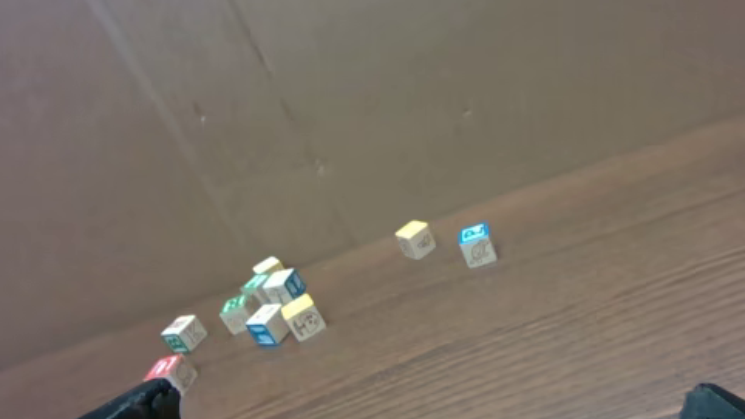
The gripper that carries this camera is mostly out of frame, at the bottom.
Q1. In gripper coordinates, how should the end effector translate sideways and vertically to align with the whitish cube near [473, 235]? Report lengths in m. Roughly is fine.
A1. Move 0.03 m right and 0.15 m down.

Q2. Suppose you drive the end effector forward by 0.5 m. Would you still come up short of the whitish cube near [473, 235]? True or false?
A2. false

